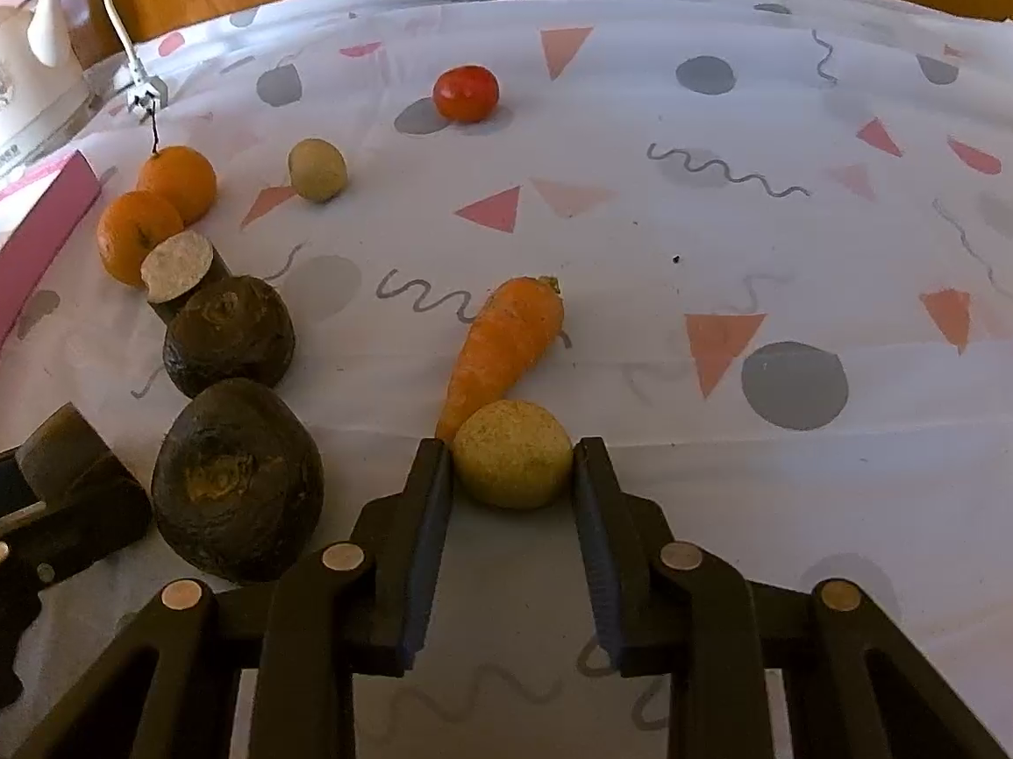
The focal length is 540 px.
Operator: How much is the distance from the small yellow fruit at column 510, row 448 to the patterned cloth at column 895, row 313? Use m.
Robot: 0.127m
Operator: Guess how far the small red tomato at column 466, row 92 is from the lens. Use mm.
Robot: 229mm
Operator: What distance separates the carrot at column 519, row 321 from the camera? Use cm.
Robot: 13.8cm
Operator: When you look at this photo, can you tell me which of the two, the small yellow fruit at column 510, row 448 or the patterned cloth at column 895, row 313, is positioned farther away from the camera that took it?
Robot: the patterned cloth
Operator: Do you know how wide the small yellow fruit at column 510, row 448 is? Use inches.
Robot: 1.0in
